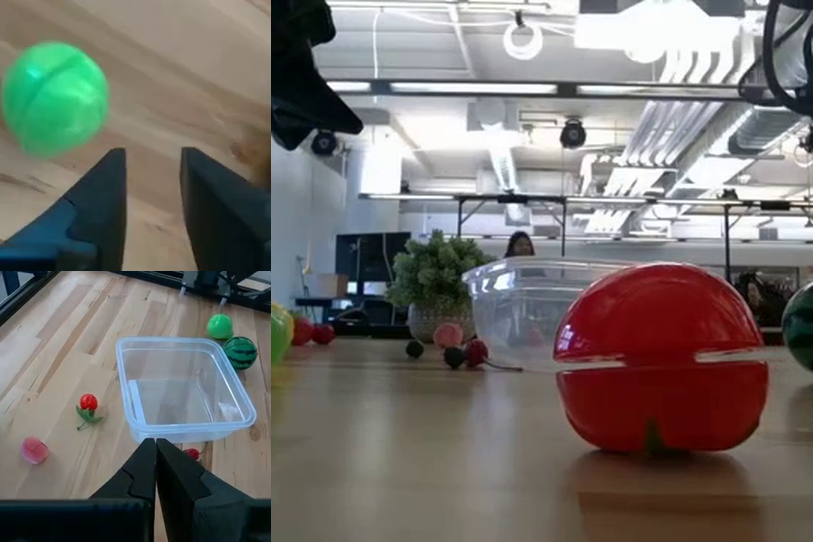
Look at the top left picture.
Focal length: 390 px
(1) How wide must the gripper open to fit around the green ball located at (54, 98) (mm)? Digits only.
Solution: 49
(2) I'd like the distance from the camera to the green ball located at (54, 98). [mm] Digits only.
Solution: 165
